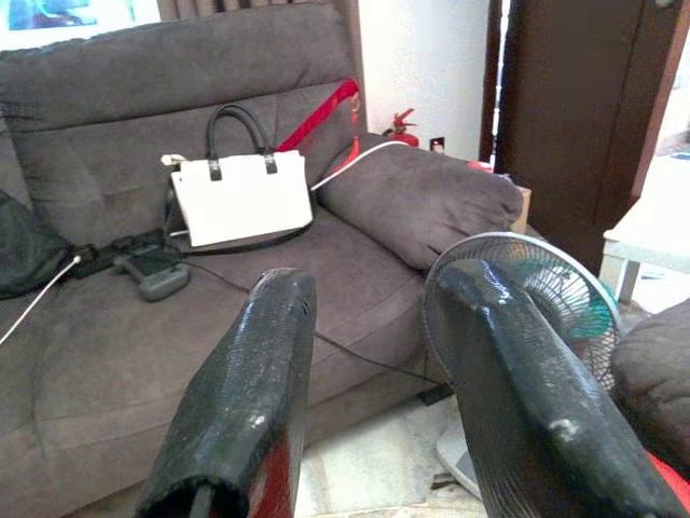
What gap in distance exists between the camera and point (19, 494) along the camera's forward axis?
0.630 m

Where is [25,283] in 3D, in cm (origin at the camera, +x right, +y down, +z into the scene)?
(-64.8, 5.3, 86.4)

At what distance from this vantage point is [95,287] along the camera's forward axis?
2.763 feet

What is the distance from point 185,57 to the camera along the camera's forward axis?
1015 mm

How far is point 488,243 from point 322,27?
2.573ft

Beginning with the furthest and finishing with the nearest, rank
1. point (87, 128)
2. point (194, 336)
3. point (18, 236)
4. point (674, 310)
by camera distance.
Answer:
point (87, 128) > point (18, 236) > point (194, 336) > point (674, 310)

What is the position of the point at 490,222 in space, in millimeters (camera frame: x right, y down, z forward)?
(267, -64, 812)

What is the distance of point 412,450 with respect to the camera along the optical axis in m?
0.957

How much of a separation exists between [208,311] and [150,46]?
0.659 meters

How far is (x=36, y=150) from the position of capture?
0.946m

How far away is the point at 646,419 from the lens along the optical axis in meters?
0.444

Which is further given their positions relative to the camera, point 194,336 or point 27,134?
point 27,134

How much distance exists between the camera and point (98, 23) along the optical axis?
1333mm

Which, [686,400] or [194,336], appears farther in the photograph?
[194,336]

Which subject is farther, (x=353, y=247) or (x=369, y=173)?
(x=369, y=173)

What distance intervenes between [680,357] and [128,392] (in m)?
0.725

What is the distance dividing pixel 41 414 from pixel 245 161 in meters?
0.594

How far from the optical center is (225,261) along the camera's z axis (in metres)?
0.867

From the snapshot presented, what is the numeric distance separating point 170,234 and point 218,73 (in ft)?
1.343

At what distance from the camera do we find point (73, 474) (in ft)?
2.140

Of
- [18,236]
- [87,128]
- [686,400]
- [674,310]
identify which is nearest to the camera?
[686,400]

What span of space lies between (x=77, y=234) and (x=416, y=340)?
2.527 feet

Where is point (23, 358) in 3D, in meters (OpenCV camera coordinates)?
(-0.532, 0.167, 0.704)
